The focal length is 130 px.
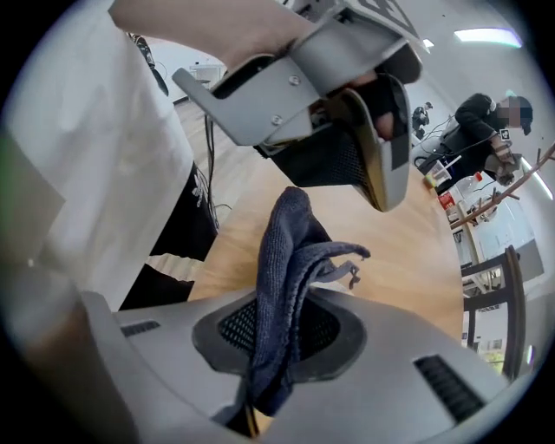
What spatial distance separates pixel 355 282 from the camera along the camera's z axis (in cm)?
14.3

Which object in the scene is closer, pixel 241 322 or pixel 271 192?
pixel 241 322

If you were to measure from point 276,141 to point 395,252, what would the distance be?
0.811ft

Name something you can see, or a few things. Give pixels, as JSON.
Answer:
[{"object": "cloth", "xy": [290, 234]}]

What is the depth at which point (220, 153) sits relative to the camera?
1172 mm

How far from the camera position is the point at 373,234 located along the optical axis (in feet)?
0.60

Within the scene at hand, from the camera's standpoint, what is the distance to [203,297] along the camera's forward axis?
0.11 metres

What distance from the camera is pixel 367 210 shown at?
206 millimetres

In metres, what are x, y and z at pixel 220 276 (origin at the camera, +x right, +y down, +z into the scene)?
(-0.059, 0.056, 0.120)

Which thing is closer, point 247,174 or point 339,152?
point 339,152

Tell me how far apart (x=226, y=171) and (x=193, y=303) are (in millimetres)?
1209

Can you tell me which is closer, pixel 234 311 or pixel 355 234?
pixel 234 311

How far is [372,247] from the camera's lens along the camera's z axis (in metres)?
0.17

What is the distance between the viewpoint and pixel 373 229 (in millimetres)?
189

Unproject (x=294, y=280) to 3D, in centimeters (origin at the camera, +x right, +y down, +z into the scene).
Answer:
(1.0, 4.0, 8.3)

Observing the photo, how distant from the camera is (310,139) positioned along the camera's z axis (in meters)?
0.10

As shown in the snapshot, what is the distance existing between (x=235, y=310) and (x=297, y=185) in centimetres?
11.2
